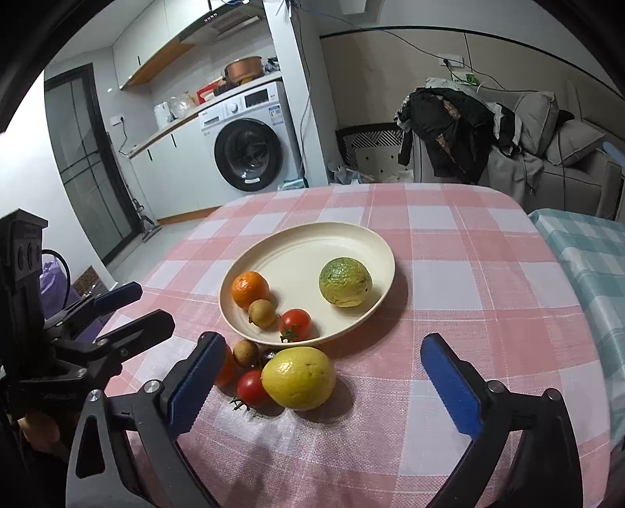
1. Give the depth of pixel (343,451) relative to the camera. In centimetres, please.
14.3 centimetres
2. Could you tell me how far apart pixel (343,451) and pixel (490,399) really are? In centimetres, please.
13.4 centimetres
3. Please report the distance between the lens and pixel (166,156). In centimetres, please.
176.7 centimetres
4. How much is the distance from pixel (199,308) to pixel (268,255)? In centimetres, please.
12.7 centimetres
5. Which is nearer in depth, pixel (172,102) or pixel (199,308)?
pixel (199,308)
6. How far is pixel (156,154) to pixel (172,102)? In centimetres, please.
57.0 centimetres
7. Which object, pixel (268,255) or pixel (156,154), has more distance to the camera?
pixel (156,154)
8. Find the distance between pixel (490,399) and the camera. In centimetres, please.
5.6 centimetres
